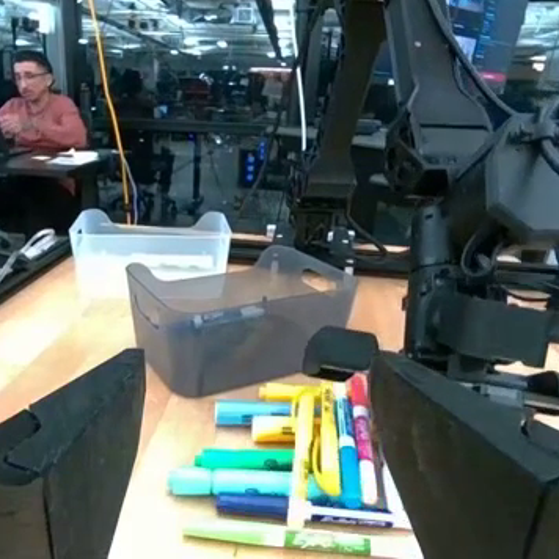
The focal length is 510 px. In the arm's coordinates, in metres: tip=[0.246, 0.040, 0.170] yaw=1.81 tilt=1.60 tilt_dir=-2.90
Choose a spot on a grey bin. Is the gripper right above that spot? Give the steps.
Grey bin: pixel (223, 336)
Going straight down, the gripper lands: below the image
Offset right in the image ≈ 0.004 m
Offset up in the image ≈ 0.281 m
Image right, in the arm's axes = (cos(yaw), sin(yaw)) = (cos(1.81), sin(1.81)) = (-0.237, 0.972)
Image up, in the arm's axes = (-sin(yaw), cos(yaw)) = (-0.972, -0.237)
Move = offset right × image right + offset up × image up = 0.004 × (-0.237, 0.972) + 0.281 × (-0.972, -0.237) = (-0.274, -0.063) m
Target = tip + move = (0.246, 0.040) + (-0.274, -0.063) = (-0.028, -0.023) m
Length of the move = √((-0.274)² + (-0.063)²) = 0.281 m
Lined up (within 0.02 m)? 0.281 ≥ 0.02, so no
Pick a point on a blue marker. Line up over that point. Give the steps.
Blue marker: pixel (344, 420)
Going straight down, the gripper lands: below the image
Offset right in the image ≈ 0.091 m
Offset up in the image ≈ 0.216 m
Image right, in the arm's axes = (cos(yaw), sin(yaw)) = (cos(1.81), sin(1.81)) = (-0.237, 0.972)
Image up, in the arm's axes = (-sin(yaw), cos(yaw)) = (-0.972, -0.237)
Move = offset right × image right + offset up × image up = 0.091 × (-0.237, 0.972) + 0.216 × (-0.972, -0.237) = (-0.232, 0.037) m
Target = tip + move = (0.246, 0.040) + (-0.232, 0.037) = (0.014, 0.077) m
Length of the move = √((-0.232)² + 0.037²) = 0.235 m
Lined up to begin with (within 0.02 m)? 0.235 ≥ 0.02, so no
